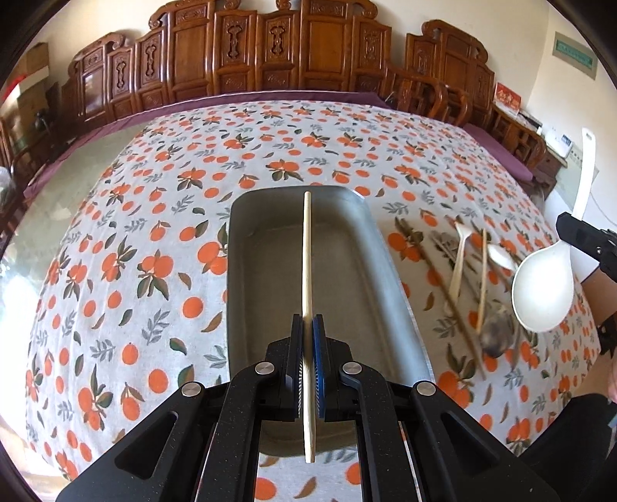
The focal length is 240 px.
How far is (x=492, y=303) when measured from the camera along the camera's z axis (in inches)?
8.49

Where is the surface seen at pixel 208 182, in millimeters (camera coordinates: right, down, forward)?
(-140, -113, 299)

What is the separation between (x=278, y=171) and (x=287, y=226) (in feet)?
0.388

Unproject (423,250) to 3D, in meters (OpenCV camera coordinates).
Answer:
(0.135, -0.014, 0.254)

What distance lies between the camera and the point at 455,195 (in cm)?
33.1

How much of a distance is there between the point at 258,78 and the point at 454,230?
46.57 inches

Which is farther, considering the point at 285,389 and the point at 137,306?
the point at 137,306

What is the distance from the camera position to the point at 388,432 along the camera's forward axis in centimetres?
4.9

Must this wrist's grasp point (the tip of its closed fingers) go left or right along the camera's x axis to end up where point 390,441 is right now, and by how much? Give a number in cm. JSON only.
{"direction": "right", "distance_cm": 2.2}

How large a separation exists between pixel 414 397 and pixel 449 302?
0.619ft

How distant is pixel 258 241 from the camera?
23.8 centimetres

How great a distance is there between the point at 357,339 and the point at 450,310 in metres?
0.108

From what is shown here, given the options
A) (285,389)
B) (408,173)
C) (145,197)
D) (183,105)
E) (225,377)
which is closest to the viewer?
(285,389)

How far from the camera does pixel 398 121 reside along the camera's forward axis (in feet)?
1.672

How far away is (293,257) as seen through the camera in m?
0.233

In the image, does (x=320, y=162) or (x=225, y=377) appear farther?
(x=320, y=162)

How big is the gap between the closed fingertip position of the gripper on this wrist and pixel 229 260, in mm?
74

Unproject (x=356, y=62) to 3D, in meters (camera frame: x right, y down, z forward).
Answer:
(0.252, -1.036, 0.887)

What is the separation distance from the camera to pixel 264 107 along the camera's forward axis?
493 millimetres

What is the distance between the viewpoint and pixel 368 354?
0.183 m

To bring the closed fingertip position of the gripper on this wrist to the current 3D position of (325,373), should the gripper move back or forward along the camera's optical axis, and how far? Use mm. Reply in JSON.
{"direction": "back", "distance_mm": 53}

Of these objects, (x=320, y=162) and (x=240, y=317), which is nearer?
(x=240, y=317)

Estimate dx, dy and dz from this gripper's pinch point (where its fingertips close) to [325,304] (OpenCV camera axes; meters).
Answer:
(0.016, 0.002, 0.076)

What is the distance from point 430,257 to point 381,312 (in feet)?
0.340

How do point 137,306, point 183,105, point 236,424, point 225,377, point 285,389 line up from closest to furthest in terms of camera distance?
point 236,424, point 285,389, point 225,377, point 137,306, point 183,105

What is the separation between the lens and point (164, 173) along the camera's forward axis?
0.313m

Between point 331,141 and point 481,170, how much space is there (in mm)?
368
